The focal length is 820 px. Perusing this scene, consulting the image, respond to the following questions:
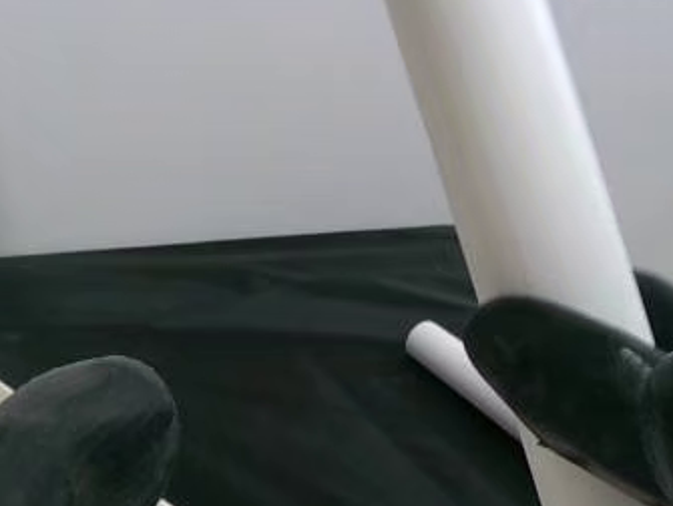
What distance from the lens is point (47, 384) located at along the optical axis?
8.5 cm

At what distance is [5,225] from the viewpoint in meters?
0.48

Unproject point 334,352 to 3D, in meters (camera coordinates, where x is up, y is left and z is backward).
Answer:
(-0.061, 0.002, -0.497)

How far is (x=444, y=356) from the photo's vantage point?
48.8 cm

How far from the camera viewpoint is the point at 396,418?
0.44m

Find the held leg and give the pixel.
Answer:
(517, 195)

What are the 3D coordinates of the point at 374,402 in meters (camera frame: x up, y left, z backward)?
(-0.085, -0.021, -0.455)

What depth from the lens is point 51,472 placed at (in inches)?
2.72

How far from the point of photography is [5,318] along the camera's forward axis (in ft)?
1.48

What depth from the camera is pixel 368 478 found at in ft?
1.28

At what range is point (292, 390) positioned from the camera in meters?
0.45
